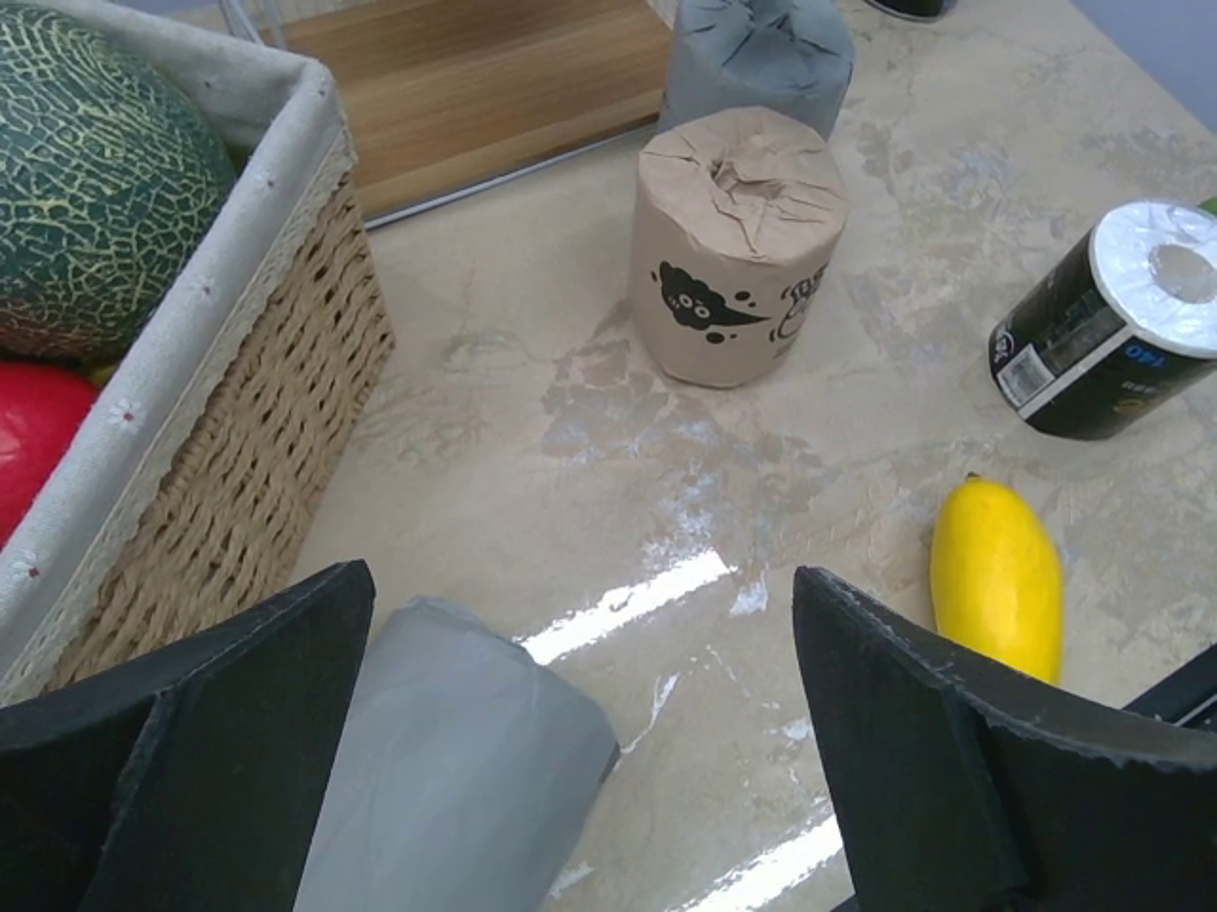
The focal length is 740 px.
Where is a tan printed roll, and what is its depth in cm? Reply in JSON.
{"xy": [742, 208], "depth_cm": 35.4}
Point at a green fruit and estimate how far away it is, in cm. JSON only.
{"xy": [116, 171], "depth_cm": 23.5}
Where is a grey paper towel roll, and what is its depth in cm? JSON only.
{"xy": [780, 56], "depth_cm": 40.3}
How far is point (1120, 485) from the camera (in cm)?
44.7
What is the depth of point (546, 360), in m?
0.44
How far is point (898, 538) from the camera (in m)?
0.42
